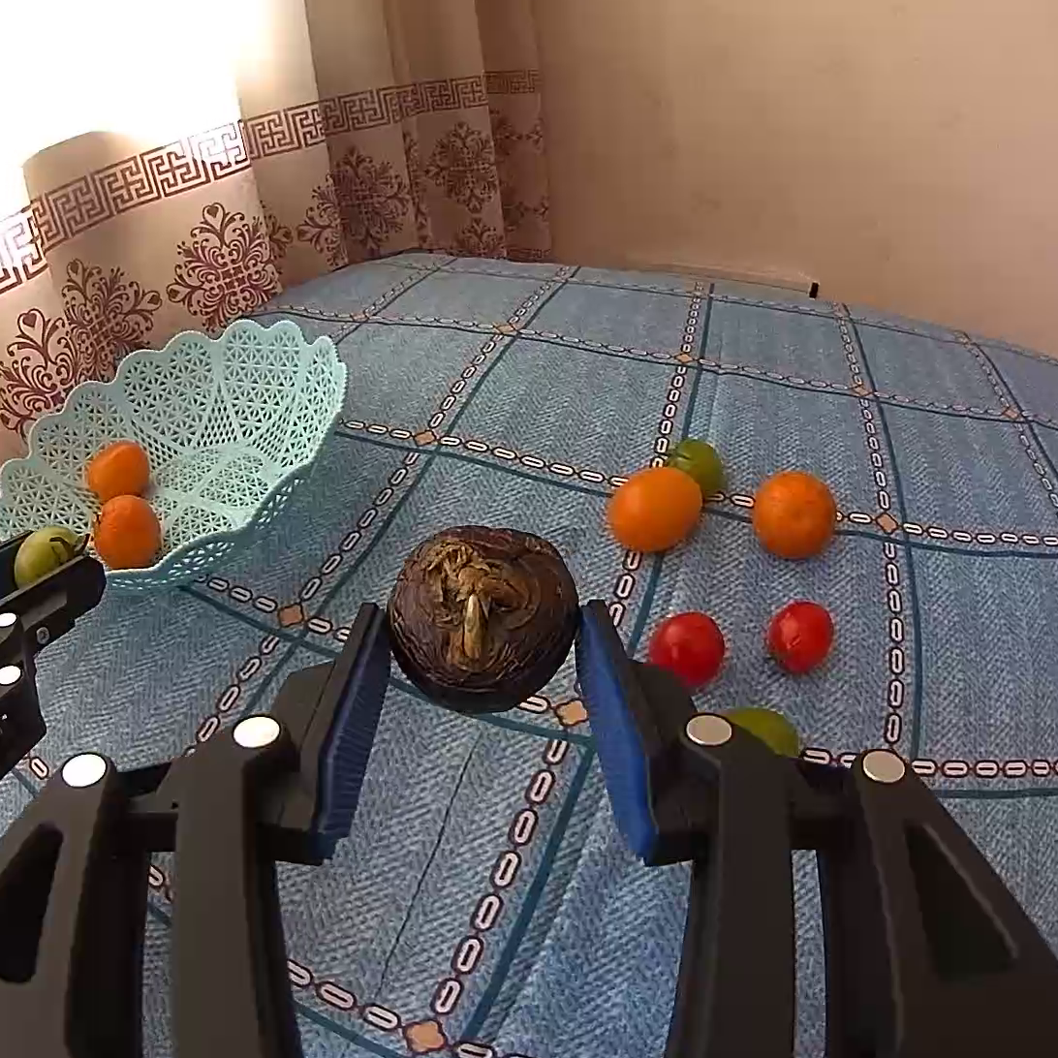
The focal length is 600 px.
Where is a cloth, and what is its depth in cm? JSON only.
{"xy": [964, 611], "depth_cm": 20.2}
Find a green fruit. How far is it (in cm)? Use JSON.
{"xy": [54, 545], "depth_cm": 16.0}
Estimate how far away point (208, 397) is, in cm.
36.0
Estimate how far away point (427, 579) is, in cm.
11.4
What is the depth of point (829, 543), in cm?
24.9
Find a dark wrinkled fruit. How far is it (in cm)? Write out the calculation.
Location: (485, 606)
Opposite edges: (388, 619), (577, 619)
Size in the image = 577 - 388 = 189 px
Real size: about 3.7 cm
Depth = focal length * real size / size in the image = 600 * 3.7 / 189 = 11.7 cm
